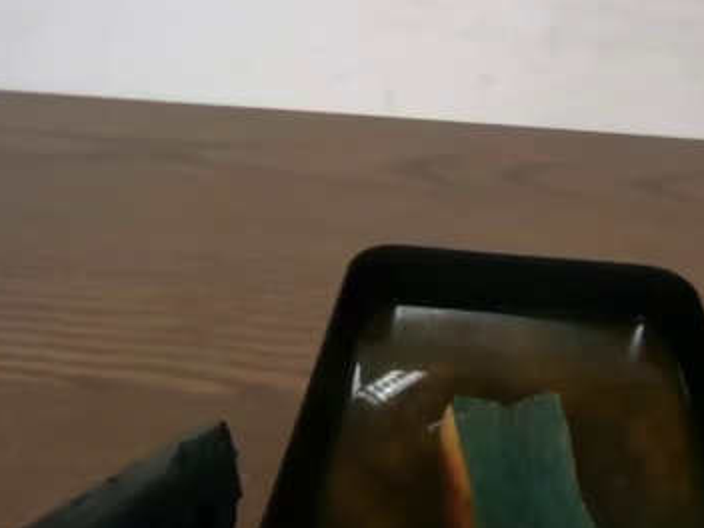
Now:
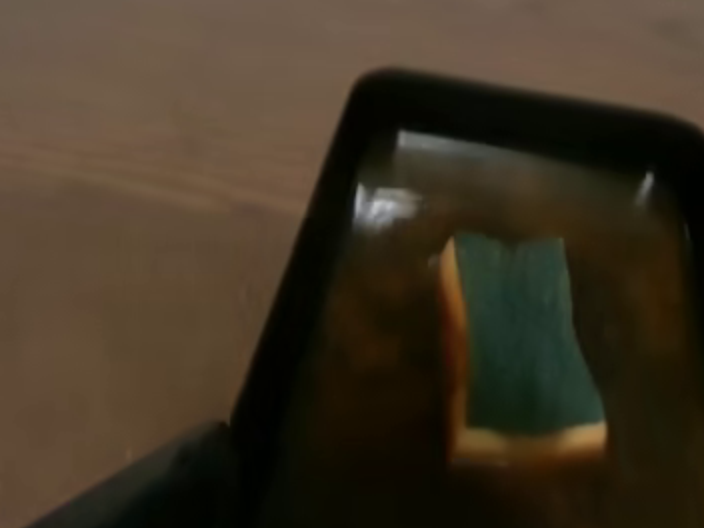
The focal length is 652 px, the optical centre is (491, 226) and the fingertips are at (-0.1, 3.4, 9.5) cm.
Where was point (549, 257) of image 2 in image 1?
[547, 414]
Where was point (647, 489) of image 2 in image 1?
out of view
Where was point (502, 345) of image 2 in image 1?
[507, 507]
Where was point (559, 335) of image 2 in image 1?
[563, 491]
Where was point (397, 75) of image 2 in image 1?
[390, 252]
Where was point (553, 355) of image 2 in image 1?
[558, 513]
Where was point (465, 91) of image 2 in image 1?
[454, 261]
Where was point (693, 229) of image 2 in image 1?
[686, 373]
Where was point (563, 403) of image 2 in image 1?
out of view
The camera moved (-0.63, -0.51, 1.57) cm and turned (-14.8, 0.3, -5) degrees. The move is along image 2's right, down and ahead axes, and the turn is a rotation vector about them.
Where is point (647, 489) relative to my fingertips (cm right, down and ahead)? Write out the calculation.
In image 1: out of view, so can't triangulate
Depth by eye ≈ 24.3 cm
Right of the camera = (x - centre x) · depth / focal length = (647 - 491) · 24.3 / 652 = 5.8 cm
Down from the camera = (y - centre y) · depth / focal length = (489 - 226) · 24.3 / 652 = 9.8 cm
From the fingertips = (right, down, depth) - fingertips = (5.8, 9.8, 24.3) - (-0.1, 3.4, 9.5) = (5.9, 6.4, 14.8) cm
If I closed now, would that point be between the fingertips? no
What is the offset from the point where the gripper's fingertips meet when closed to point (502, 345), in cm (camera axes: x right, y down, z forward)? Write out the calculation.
In image 1: (507, 507)
Lens distortion: small, but the parallax is too slight for a reliable depth
Depth by eye ≈ 24.1 cm
Right of the camera = (x - centre x) · depth / focal length = (502 - 491) · 24.1 / 652 = 0.4 cm
Down from the camera = (y - centre y) · depth / focal length = (345 - 226) · 24.1 / 652 = 4.4 cm
From the fingertips = (right, down, depth) - fingertips = (0.4, 4.4, 24.1) - (-0.1, 3.4, 9.5) = (0.5, 1.0, 14.6) cm
If I closed now, would that point be between the fingertips? no
